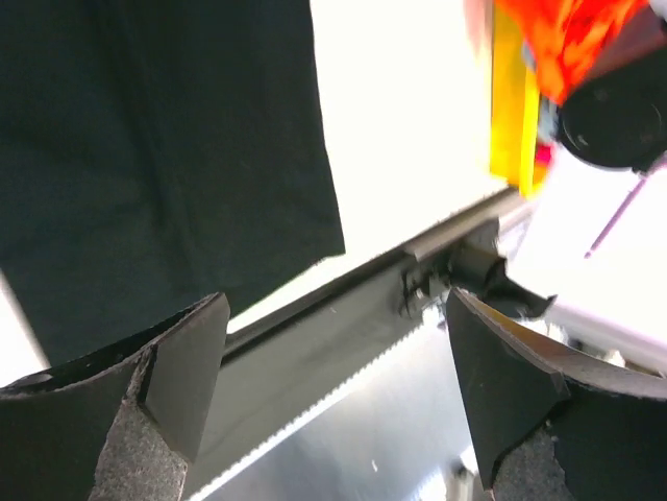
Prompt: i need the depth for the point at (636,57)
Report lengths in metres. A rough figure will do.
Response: 0.20

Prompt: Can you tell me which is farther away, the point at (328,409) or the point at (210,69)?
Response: point at (328,409)

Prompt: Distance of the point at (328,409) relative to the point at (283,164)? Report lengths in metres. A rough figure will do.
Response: 0.30

